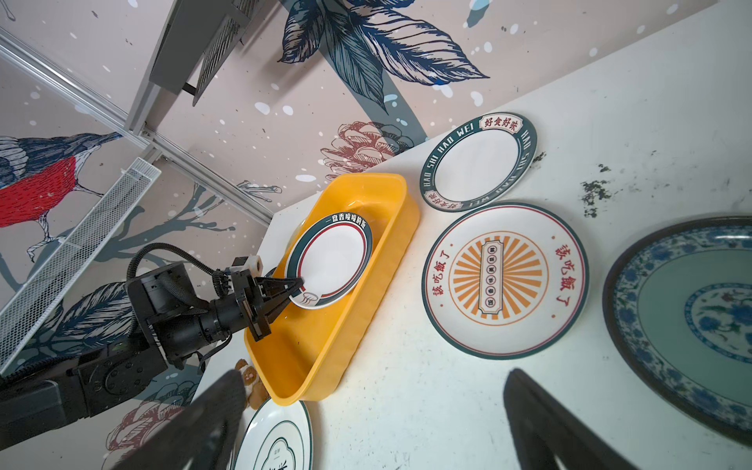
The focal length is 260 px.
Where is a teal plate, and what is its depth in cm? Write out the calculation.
Position in the image: (677, 291)
Edge pixels: (677, 224), (677, 407)
Span in the image = 407 - 224 = 183 px
True span ~ 13.6 cm
Distance = focal length * true span / span in the image = 260 * 13.6 / 183 = 19.3 cm
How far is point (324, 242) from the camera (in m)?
0.521
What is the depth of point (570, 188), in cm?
31.2
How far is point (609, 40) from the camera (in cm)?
37.0
